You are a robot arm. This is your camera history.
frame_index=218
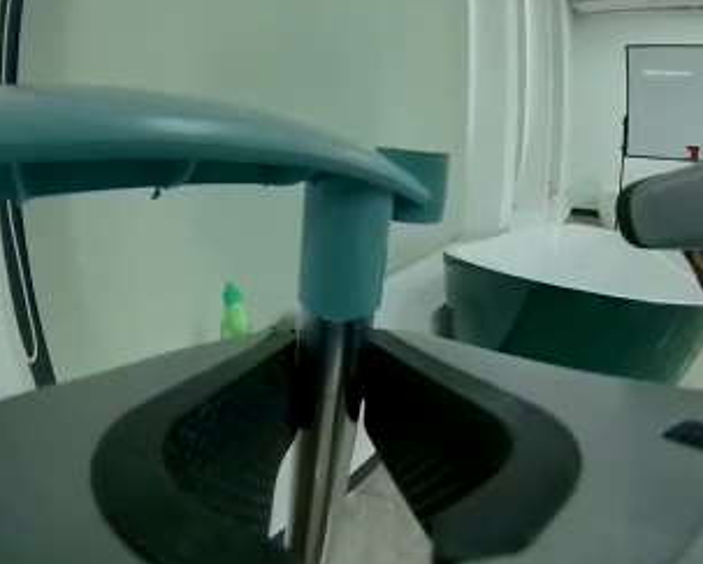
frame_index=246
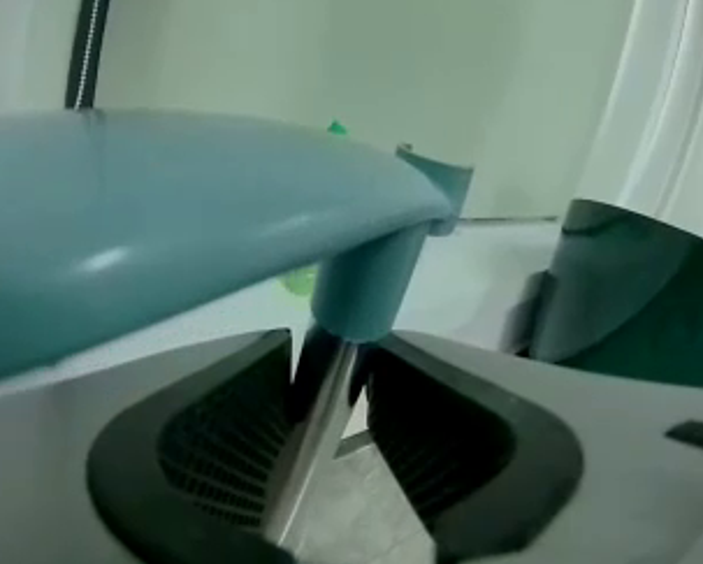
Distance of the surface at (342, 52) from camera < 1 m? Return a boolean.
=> True
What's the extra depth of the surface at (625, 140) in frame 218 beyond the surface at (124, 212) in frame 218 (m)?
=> 1.84 m.
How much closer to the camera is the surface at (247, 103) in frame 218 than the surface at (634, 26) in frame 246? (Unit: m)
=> 0.32 m.
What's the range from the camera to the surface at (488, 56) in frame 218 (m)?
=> 1.28 m.
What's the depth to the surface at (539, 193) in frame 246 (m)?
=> 1.09 m.
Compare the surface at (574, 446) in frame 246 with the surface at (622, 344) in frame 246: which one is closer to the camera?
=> The surface at (574, 446) in frame 246.
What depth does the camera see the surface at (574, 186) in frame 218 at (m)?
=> 3.80 m.
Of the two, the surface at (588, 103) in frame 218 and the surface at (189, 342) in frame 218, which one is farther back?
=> The surface at (588, 103) in frame 218.
